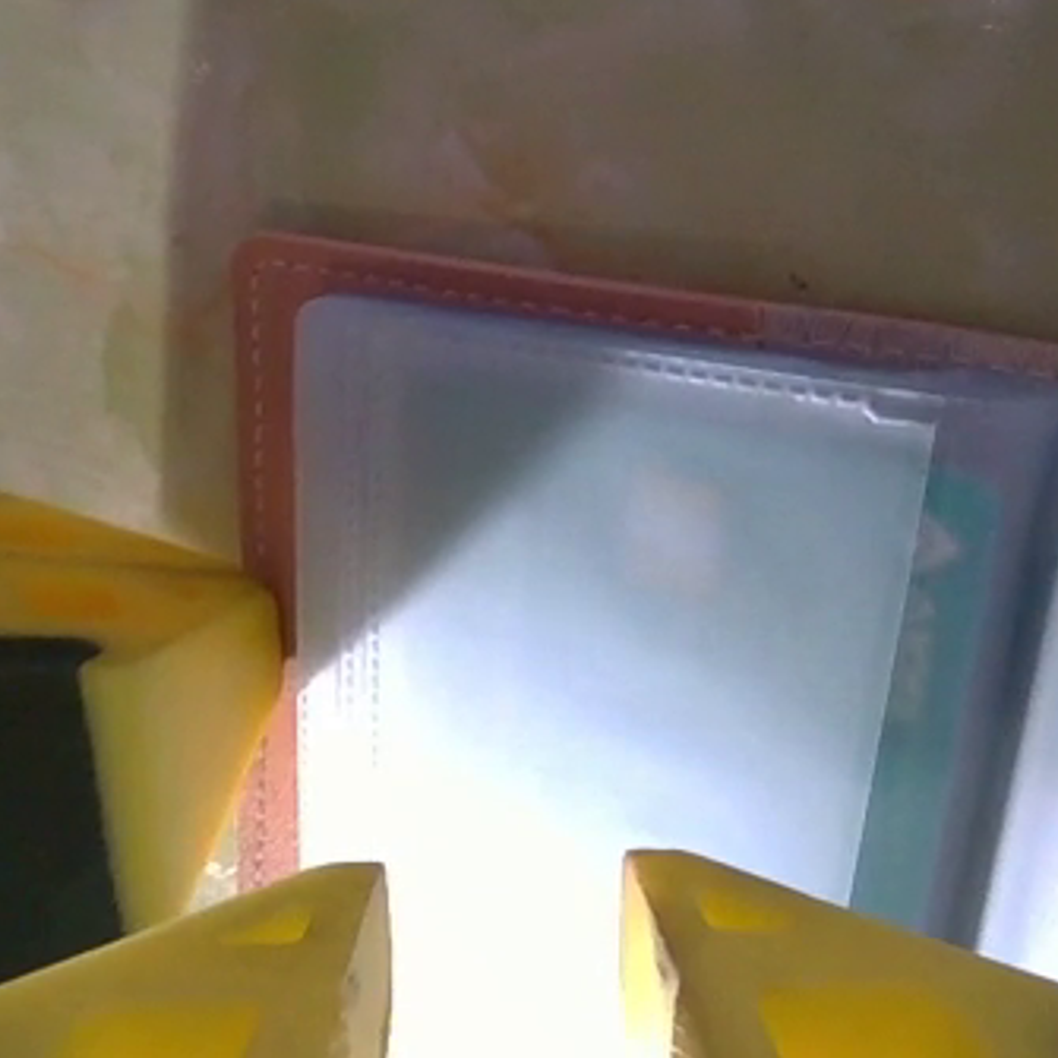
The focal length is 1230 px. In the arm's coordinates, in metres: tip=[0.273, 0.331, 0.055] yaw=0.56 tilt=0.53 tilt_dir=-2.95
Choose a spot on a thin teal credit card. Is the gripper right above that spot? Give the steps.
Thin teal credit card: pixel (933, 686)
Where the gripper would land: (644, 753)
Error right in the image ≈ 0.025 m
Error up in the image ≈ 0.012 m
Image right, in the arm's axes = (cos(yaw), sin(yaw)) = (cos(0.56), sin(0.56)) = (0.847, 0.531)
Image up, in the arm's axes = (-sin(yaw), cos(yaw)) = (-0.531, 0.847)
Move = error right · image right + error up · image up = 0.025 · (0.847, 0.531) + 0.012 · (-0.531, 0.847) = (0.015, 0.023) m
Target = tip + move = (0.273, 0.331) + (0.015, 0.023) = (0.288, 0.354) m
Length of the move = √(0.015² + 0.023²) = 0.027 m
Lined up (within 0.02 m)? 0.027 ≥ 0.02, so no
